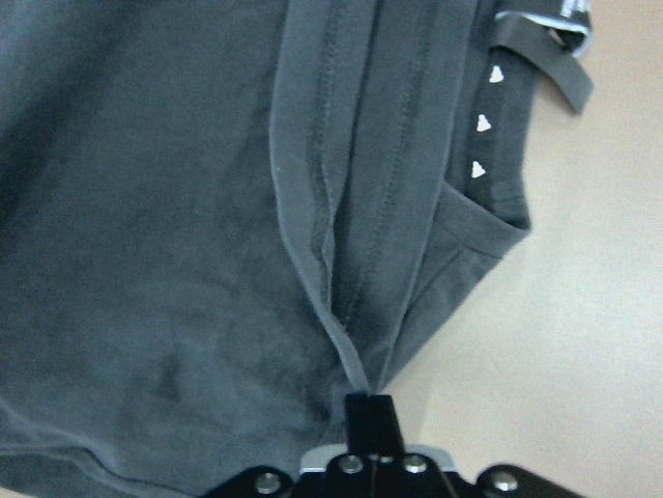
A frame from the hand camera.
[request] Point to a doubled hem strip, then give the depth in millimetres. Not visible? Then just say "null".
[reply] [352, 208], 177 millimeters
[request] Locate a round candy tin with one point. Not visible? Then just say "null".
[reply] null
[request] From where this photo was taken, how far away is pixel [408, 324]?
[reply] approximately 175 millimeters
